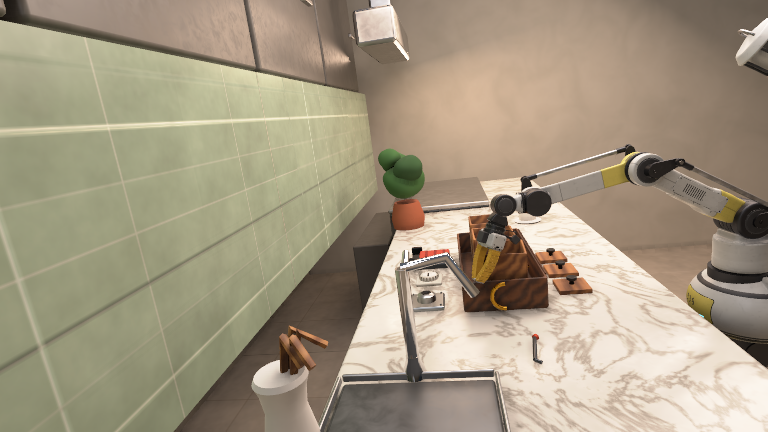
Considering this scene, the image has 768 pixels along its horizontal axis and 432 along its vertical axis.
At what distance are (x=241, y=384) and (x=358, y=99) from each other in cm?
236.5

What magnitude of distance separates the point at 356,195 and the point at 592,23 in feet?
8.785

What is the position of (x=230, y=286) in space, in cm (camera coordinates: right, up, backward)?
(-48.0, -22.0, -135.7)

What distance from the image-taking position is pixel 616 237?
4.296 m

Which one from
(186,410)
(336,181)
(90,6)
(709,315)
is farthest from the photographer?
(336,181)

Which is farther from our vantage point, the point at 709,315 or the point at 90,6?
the point at 709,315

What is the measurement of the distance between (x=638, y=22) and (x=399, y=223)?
9.911 ft

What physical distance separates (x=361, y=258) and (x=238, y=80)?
6.117 feet

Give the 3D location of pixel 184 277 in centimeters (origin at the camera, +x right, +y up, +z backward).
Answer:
(-52.2, -16.1, -113.5)

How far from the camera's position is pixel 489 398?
1.001 metres

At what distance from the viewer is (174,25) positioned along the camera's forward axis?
129.8 centimetres

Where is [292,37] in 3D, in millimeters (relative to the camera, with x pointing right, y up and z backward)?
(-494, 963, -2341)

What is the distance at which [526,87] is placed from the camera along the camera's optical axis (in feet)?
13.403

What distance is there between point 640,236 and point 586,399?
12.701 ft

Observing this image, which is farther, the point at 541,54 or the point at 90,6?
the point at 541,54

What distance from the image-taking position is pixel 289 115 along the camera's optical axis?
2.013 meters

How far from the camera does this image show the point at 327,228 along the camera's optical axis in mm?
2437

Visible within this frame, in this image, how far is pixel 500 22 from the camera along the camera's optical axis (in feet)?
13.076

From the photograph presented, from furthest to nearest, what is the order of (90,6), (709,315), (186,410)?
1. (709,315)
2. (186,410)
3. (90,6)

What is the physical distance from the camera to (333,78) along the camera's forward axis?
10.306ft

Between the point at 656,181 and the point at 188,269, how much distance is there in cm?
139.2

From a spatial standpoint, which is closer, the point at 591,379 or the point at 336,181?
the point at 591,379

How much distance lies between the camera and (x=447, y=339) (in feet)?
4.362
